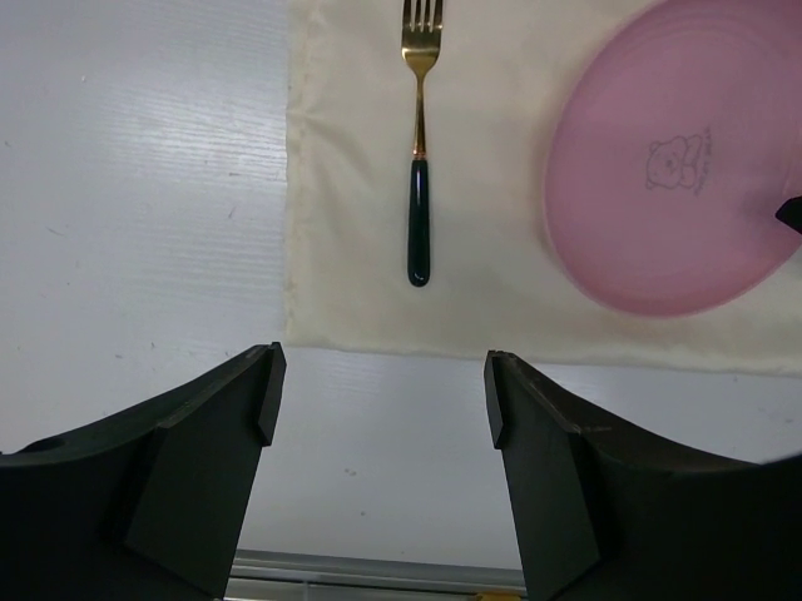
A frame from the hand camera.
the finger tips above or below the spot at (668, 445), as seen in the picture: above
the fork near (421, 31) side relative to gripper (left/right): right
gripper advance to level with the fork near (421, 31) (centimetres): 23
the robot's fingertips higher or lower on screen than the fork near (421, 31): lower
